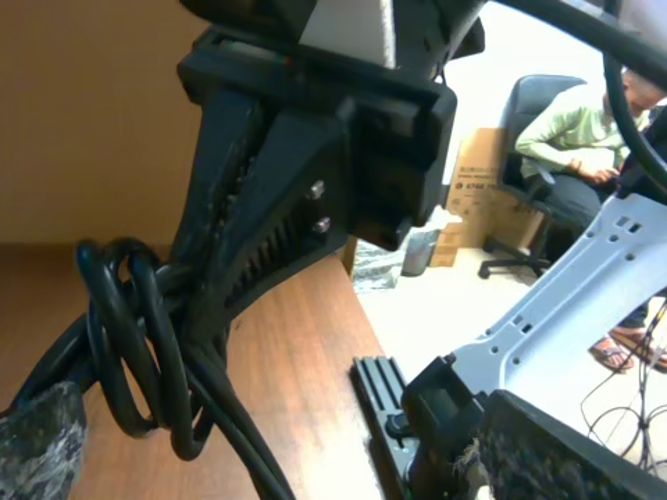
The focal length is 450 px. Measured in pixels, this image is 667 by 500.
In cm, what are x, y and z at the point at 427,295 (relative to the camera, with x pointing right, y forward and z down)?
(47.0, 235.2, 23.0)

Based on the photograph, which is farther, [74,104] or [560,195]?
[560,195]

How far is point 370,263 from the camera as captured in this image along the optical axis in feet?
7.109

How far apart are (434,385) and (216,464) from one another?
0.812 ft

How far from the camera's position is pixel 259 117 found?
0.492 feet

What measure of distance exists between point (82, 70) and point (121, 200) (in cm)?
22.7

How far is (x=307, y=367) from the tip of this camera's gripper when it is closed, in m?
0.541

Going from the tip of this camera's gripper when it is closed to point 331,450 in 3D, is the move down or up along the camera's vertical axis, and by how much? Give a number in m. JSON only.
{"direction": "down", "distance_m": 0.193}

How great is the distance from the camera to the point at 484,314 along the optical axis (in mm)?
2274

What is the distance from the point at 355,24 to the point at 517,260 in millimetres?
2813

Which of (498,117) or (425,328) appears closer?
(425,328)

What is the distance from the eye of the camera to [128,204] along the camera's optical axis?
0.799m

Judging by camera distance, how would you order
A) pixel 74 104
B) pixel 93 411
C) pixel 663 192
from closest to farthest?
pixel 663 192 < pixel 93 411 < pixel 74 104

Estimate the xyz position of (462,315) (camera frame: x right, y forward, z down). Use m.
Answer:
(0.611, 2.234, 0.318)

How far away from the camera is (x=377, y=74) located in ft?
0.484

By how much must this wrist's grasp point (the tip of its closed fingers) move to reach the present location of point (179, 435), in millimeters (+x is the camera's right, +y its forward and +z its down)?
(-30, 18, 14)

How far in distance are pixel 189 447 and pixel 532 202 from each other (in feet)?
8.305

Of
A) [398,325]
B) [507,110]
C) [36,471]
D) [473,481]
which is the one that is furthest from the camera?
[507,110]

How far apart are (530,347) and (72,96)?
74.1 centimetres

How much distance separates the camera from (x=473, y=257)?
2.781 m

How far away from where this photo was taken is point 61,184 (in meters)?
0.757

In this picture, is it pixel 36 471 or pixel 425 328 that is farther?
pixel 425 328

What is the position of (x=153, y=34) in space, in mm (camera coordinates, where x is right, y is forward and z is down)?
(-282, 679, -338)

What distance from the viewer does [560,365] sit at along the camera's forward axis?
1.250ft

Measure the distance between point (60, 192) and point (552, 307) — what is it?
78.2cm

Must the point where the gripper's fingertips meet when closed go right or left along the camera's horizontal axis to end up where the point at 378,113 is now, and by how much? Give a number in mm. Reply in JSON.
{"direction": "right", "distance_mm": 24}

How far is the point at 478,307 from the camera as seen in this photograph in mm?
2316
